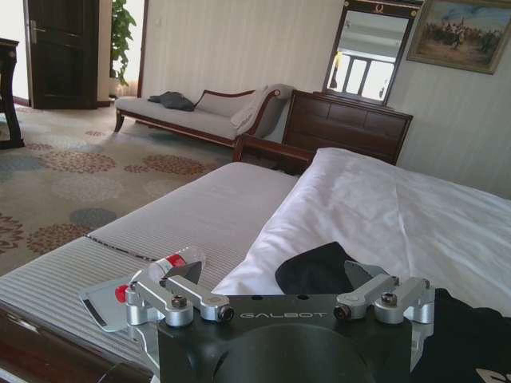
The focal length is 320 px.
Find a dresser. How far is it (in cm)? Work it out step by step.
Position in the image: (322, 120)
Endpoints: (287, 116), (403, 139)
Apparent size = sqrt((403 - 287)^2 + (139 - 116)^2) = 118 px
Actual size: about 113.8 cm
Distance = focal length * actual size / apparent size = 320 * 113.8 / 118 = 308.6 cm
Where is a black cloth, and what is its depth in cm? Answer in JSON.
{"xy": [172, 100], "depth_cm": 353.3}
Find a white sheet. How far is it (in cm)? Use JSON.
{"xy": [412, 223], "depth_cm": 87.2}
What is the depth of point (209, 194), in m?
1.252
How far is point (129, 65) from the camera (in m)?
5.114
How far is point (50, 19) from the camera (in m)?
3.601
